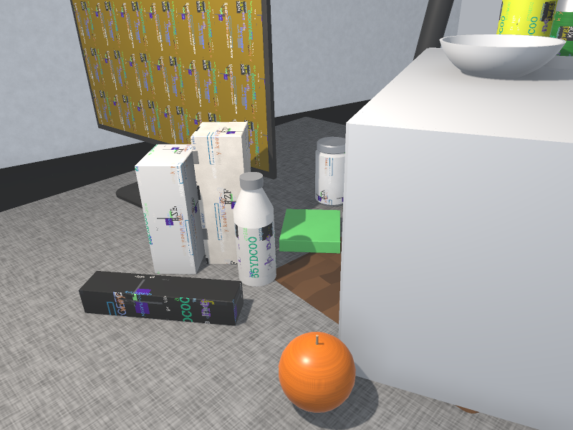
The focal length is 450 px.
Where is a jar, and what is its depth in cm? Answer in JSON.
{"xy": [329, 170], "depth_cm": 79.9}
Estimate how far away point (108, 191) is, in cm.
92.4
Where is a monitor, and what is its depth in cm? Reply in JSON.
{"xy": [180, 71], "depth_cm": 75.4}
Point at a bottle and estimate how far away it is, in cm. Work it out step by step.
Location: (254, 232)
Edge pixels: (250, 172), (258, 286)
Span in pixels = √((258 - 250)² + (286 - 172)²) = 114 px
True span ≈ 15.9 cm
Depth = focal length × true span / span in pixels = 450 × 15.9 / 114 = 62.8 cm
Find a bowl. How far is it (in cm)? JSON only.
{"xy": [500, 56], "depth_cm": 47.0}
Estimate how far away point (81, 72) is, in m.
3.434
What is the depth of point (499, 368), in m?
0.401
